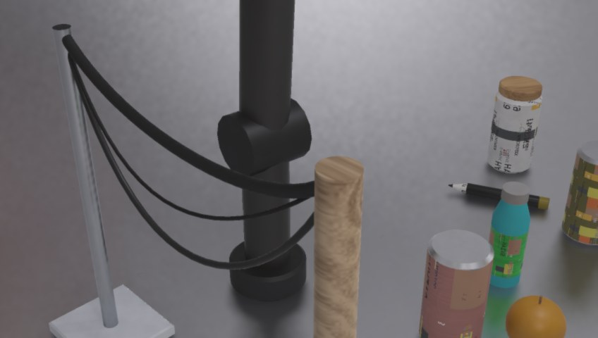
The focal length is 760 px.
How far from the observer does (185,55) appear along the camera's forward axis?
5.063ft

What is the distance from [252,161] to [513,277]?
348 millimetres

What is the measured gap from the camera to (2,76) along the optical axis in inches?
57.12

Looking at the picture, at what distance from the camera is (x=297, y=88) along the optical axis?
1.40 m

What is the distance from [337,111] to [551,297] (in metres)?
0.55

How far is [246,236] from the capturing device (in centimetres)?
86.6

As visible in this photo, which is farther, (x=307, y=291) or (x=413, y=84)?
(x=413, y=84)

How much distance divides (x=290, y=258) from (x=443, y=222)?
242 mm

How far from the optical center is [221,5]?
182.3cm

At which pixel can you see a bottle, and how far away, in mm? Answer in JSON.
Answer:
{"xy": [509, 234], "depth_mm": 860}

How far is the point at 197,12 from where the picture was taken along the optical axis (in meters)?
1.78

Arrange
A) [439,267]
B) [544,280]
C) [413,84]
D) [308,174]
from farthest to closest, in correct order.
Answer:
[413,84] > [308,174] > [544,280] > [439,267]

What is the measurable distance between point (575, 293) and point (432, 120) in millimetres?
468

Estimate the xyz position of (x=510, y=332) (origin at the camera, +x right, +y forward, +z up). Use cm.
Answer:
(22.1, 79.2, -17.1)

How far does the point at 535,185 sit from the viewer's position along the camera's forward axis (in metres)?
1.10

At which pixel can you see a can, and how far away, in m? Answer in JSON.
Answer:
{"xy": [455, 285], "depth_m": 0.749}

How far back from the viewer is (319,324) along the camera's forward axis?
503 millimetres

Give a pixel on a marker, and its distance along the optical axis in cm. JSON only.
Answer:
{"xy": [496, 194], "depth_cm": 105.5}

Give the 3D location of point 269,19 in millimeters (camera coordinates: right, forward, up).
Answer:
(-28, 715, 141)

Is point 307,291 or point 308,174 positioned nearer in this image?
point 307,291

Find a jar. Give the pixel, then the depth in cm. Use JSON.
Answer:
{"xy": [515, 124], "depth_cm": 108.2}
